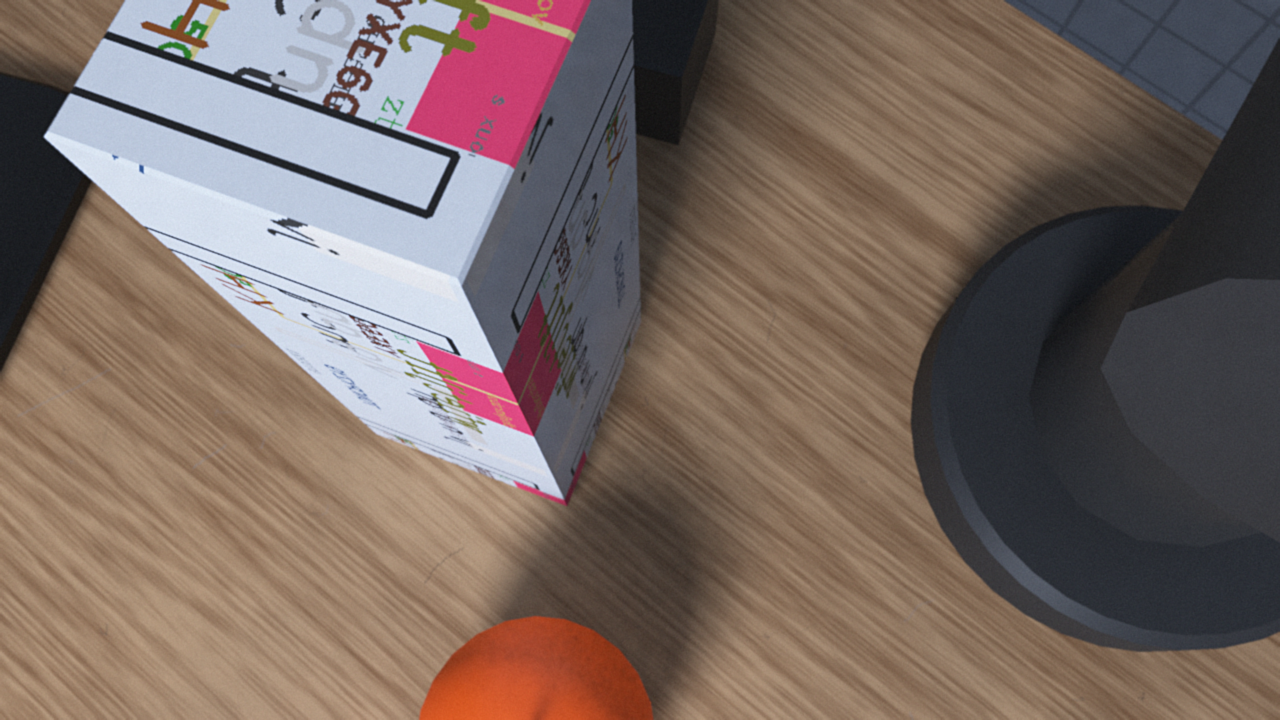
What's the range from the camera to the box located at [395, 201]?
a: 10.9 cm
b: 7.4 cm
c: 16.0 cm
c
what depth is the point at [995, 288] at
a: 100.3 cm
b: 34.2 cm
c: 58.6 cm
b
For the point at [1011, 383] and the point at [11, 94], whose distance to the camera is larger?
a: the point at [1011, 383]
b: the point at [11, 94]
b
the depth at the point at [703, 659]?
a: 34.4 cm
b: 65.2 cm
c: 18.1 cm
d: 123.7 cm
a
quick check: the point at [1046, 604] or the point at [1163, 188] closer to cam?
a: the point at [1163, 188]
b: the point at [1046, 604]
b
